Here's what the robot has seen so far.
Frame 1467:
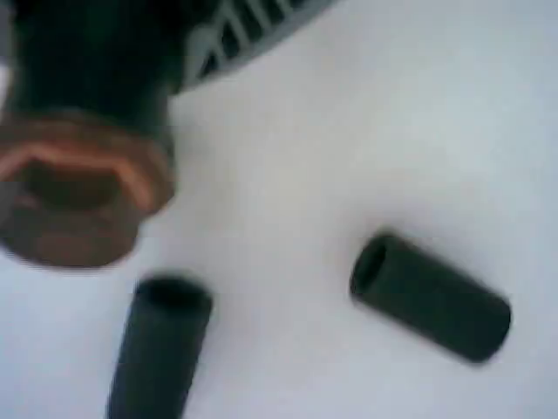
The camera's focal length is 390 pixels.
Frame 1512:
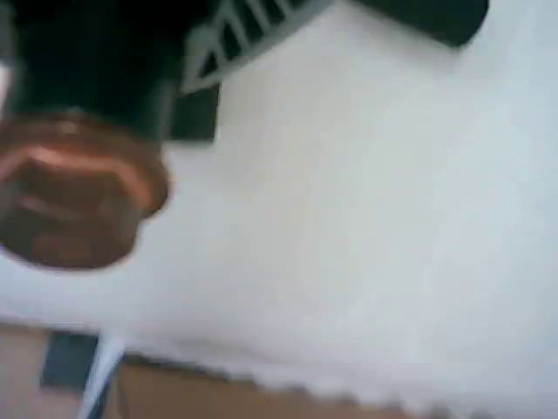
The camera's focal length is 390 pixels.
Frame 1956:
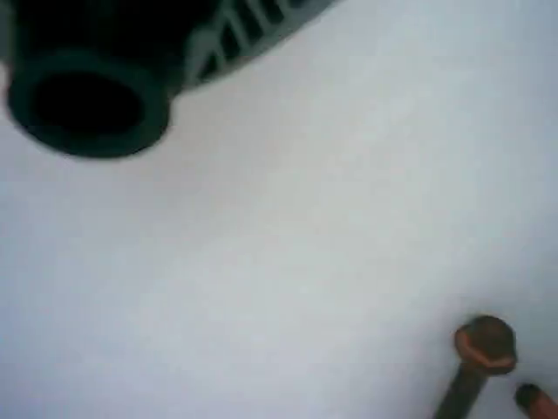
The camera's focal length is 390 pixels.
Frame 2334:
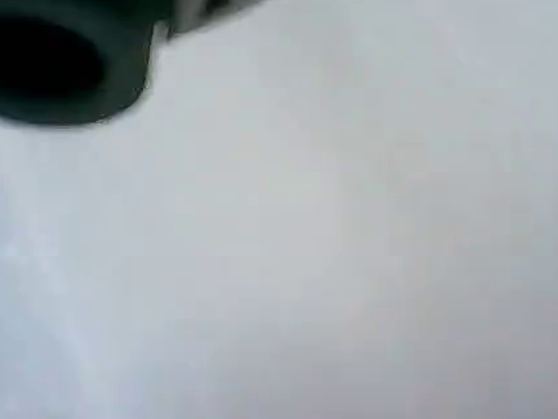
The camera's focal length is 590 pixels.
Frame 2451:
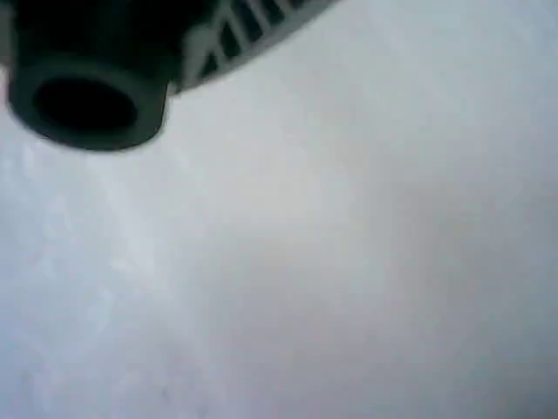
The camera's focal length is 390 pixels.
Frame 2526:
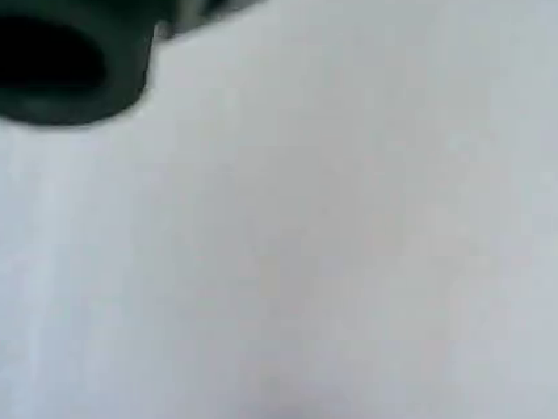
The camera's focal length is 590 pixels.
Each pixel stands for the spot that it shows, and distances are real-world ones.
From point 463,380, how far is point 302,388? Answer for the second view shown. 3 inches
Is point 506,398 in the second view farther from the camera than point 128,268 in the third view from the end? No
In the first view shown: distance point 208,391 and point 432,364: 4 inches
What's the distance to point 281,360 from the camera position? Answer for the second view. 9 inches
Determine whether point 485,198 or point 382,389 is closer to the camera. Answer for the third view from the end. Point 485,198
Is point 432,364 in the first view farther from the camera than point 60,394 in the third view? No
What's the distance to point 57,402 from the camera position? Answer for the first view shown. 7 inches
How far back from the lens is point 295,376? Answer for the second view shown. 9 inches
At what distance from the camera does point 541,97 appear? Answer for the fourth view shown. 8 inches
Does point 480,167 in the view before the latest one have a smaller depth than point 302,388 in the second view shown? Yes
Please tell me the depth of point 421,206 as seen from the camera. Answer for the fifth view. 8 inches
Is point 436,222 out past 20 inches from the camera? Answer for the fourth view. No
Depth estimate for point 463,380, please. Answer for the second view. 9 inches
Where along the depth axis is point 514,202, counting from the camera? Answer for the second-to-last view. 8 inches
